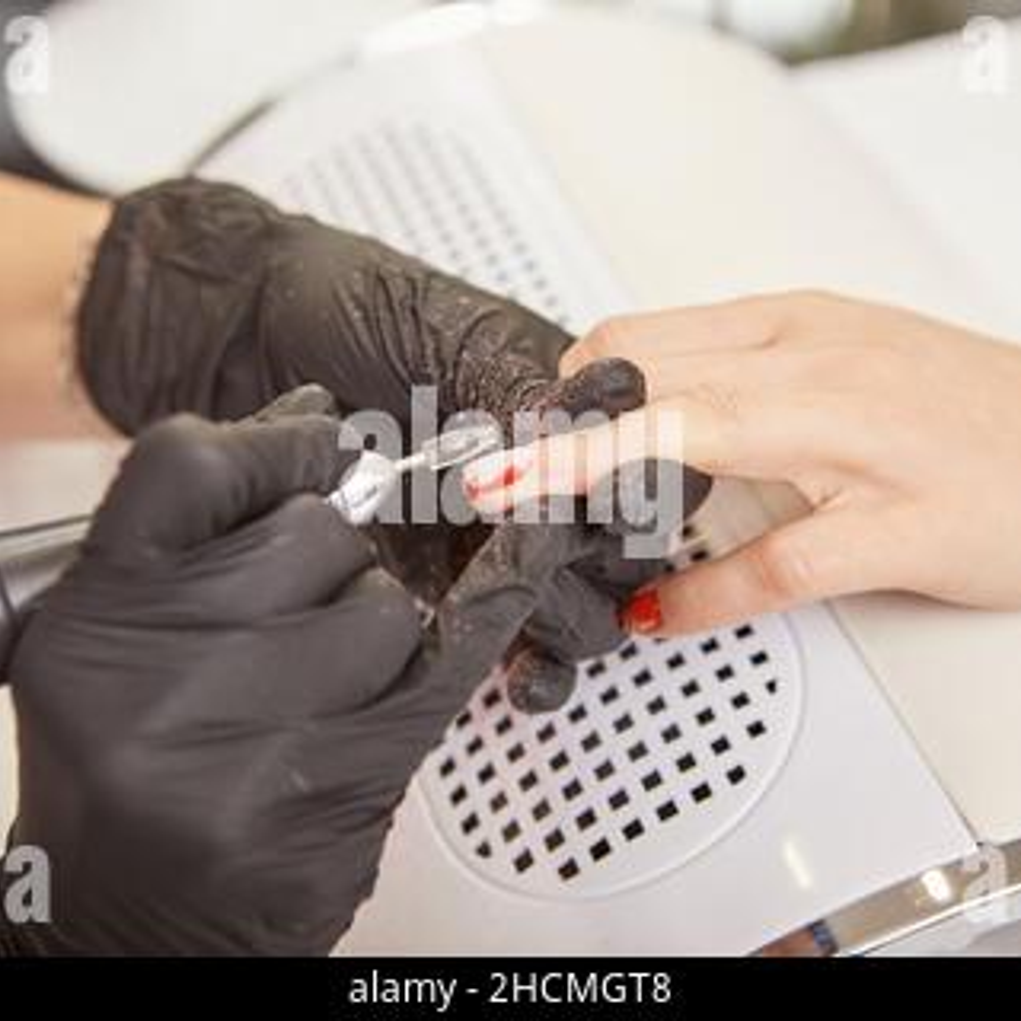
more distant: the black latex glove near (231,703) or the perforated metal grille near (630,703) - The perforated metal grille
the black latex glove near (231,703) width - 8 centimetres
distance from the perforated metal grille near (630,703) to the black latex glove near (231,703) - 12 centimetres
